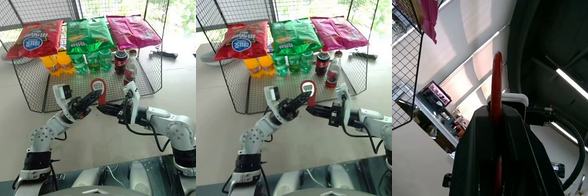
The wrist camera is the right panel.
| the spot at pixel (484,127) / the red opener at (496,94) distance (centimeters) | 1.7 |
| depth reading for the spot at pixel (499,87) (centimeters) | 7.8 |
| the spot at pixel (507,109) ↔ the spot at pixel (426,10) distance (centimeters) | 20.7 |
